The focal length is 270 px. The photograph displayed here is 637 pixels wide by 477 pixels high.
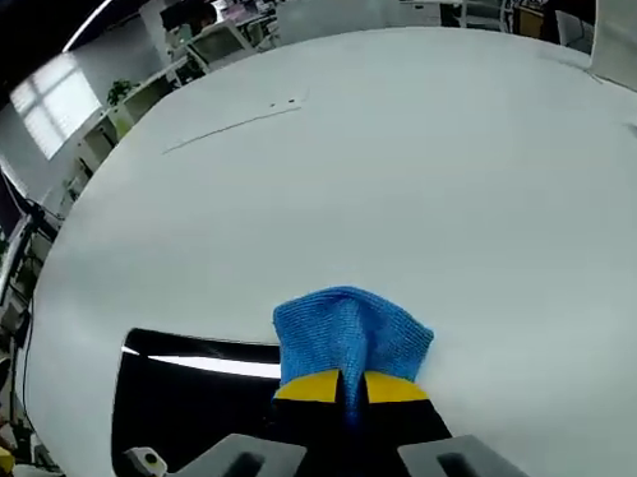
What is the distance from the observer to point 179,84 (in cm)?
308.3

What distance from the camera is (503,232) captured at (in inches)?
6.71

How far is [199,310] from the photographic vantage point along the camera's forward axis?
0.202 meters

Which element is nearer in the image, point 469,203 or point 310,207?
point 469,203

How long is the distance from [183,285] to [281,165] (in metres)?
0.163

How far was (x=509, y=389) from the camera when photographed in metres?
0.109

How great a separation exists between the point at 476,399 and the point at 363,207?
168mm

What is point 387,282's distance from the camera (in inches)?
6.87

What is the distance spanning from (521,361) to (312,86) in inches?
19.30

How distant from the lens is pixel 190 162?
0.374m

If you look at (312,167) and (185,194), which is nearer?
(312,167)

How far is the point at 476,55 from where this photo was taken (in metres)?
0.421

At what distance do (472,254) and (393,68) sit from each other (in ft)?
1.358

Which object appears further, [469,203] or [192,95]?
[192,95]

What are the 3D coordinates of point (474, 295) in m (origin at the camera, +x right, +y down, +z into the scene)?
(0.101, 0.036, 0.151)

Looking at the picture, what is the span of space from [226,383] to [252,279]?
83 mm

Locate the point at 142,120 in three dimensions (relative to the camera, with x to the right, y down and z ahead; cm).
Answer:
(-67.5, -45.7, 79.2)

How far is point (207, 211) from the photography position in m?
0.281

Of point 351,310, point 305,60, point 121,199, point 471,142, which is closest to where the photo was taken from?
point 351,310

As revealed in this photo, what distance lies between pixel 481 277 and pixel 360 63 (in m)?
0.502

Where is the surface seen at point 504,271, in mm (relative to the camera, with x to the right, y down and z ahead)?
(129, 21, 154)

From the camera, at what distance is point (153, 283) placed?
0.783 feet

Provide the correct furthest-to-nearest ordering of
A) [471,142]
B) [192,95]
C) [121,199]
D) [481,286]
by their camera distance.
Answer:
[192,95]
[121,199]
[471,142]
[481,286]
